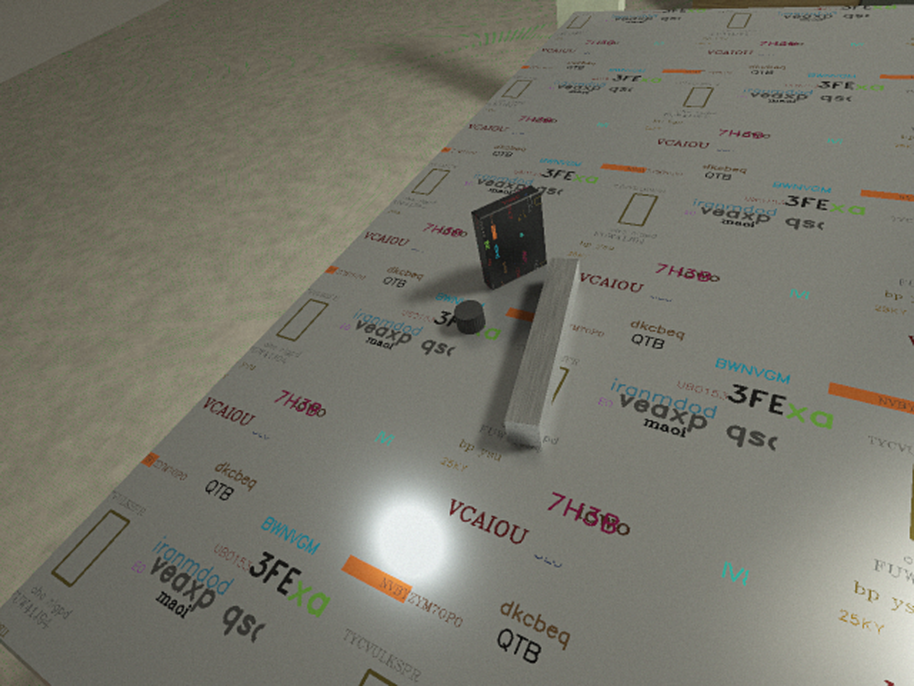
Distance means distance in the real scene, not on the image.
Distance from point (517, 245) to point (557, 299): 6.2 cm
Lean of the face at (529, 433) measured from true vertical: 0 deg
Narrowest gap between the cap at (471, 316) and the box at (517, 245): 2.8 cm
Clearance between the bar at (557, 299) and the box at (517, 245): 1.9 cm
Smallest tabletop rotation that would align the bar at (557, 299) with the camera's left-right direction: 73 deg
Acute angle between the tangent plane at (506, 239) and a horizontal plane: 90 deg
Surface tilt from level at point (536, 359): 0 deg
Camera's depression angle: 45 deg
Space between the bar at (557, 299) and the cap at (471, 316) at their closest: 4.1 cm
